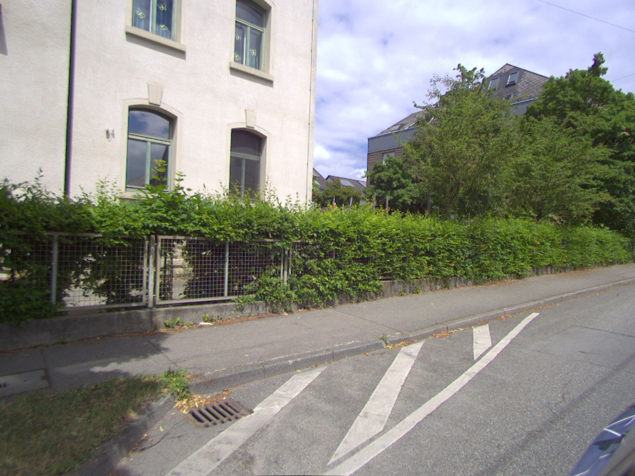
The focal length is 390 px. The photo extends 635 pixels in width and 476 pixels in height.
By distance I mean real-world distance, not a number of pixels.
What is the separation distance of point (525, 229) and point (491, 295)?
499 centimetres

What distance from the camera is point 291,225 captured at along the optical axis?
24.1ft

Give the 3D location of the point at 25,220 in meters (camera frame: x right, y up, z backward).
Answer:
(-3.44, 0.20, -4.48)

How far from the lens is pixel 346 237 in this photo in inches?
345

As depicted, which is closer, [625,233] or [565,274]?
[565,274]

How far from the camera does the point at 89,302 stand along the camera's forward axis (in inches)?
262

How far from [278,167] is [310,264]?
546 centimetres

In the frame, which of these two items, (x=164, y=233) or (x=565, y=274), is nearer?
(x=164, y=233)

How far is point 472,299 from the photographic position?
27.7 feet

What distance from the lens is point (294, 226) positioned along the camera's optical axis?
6980mm

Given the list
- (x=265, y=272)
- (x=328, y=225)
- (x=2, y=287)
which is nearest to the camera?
(x=2, y=287)

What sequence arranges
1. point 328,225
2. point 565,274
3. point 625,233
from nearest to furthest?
point 328,225 < point 565,274 < point 625,233

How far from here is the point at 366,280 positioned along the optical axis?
8.19 m

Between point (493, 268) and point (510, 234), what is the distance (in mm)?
1246

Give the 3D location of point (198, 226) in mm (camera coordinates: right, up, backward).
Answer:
(-1779, 172, -5802)

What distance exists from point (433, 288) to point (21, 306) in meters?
8.14

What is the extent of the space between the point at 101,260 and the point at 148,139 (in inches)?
214

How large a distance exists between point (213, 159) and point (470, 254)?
24.5ft

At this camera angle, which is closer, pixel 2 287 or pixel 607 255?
pixel 2 287

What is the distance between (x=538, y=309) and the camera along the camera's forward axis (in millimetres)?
8299

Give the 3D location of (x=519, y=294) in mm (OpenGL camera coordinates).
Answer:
(4486, -1210, -9022)

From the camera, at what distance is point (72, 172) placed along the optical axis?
8347 millimetres

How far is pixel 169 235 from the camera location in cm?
556
